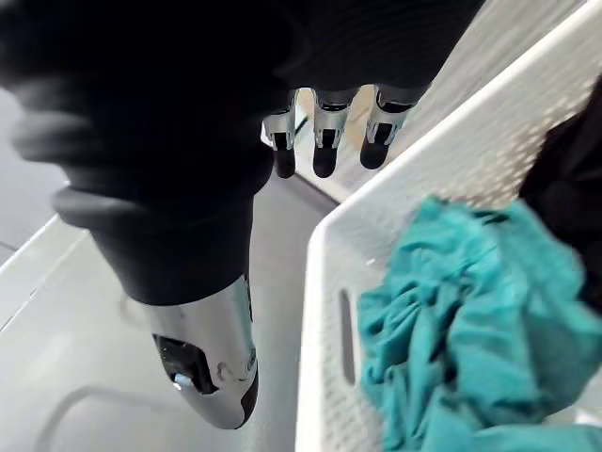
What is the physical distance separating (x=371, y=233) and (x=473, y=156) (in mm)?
115

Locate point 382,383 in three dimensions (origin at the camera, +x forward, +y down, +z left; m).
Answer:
(0.228, 0.120, -0.072)

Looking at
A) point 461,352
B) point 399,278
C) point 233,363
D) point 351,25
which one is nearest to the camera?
point 351,25

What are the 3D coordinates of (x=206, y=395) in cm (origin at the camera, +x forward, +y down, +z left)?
(7.3, 4.2, 2.2)

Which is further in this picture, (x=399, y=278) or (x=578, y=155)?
(x=399, y=278)

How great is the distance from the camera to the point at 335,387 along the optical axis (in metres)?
0.23

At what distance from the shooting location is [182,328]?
0.06m

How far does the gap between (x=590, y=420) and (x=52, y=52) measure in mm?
286

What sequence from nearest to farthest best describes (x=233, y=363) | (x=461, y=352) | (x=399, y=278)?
(x=233, y=363) < (x=461, y=352) < (x=399, y=278)

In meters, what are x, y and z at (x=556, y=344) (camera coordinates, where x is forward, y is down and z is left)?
(0.184, 0.072, -0.174)

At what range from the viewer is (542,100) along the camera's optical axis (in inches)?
8.24

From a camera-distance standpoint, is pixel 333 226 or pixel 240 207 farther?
pixel 333 226

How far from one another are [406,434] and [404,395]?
0.02m

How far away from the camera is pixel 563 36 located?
18.4cm

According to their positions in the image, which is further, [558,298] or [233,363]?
[558,298]

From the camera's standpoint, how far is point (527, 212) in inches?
9.10

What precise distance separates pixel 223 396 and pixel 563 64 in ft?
0.95

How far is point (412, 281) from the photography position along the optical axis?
25.9 cm

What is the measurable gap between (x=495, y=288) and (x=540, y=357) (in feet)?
0.16

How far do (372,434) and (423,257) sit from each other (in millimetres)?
153

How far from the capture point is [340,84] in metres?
0.06

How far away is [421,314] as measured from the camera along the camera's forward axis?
22.4 cm

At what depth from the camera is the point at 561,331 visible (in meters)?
0.18
